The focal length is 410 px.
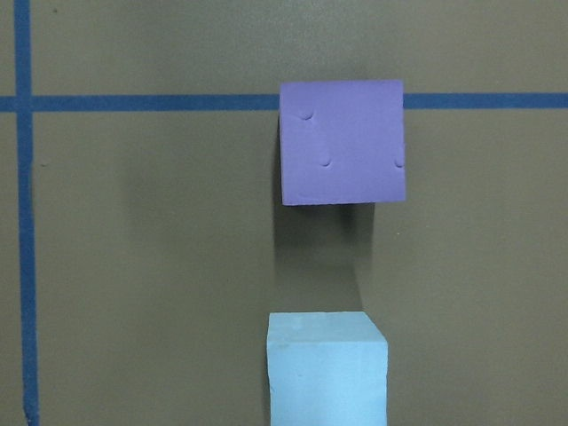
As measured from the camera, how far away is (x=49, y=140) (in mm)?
257

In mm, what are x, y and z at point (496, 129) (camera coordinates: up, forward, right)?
(53, 266, 138)

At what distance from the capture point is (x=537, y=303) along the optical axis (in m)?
0.270

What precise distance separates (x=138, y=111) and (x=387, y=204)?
0.169m

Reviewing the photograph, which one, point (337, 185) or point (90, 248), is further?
point (90, 248)

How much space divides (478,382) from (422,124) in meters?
0.174

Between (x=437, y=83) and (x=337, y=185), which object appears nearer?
(x=337, y=185)

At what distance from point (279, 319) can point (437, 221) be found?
12.0 centimetres

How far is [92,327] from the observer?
0.261m

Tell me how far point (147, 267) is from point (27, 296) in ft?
0.256

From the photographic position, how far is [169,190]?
0.853 feet

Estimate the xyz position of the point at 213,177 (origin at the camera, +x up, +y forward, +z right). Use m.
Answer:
(0.021, 0.261, -0.045)

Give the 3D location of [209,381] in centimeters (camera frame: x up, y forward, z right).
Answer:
(-11.0, 26.4, -4.8)

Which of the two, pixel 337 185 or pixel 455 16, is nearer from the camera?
pixel 337 185

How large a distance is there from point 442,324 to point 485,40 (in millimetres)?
186

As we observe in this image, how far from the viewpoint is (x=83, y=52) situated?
256mm

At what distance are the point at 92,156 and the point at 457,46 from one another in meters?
0.243

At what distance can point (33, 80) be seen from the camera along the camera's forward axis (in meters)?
0.256

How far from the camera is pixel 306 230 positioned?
0.263m

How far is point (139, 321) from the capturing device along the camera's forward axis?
262 mm

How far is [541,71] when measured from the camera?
265 mm
